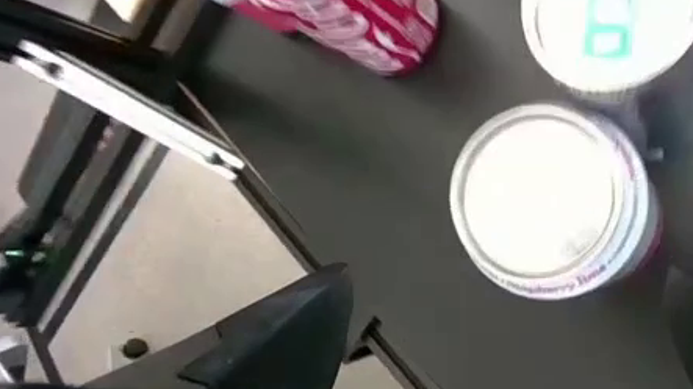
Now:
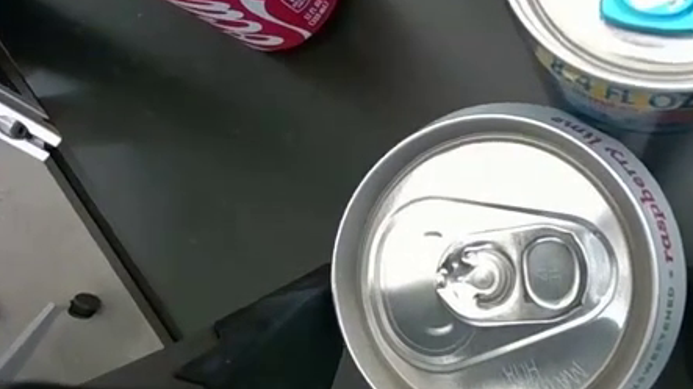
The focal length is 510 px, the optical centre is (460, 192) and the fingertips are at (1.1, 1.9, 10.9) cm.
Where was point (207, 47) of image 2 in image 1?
[346, 79]
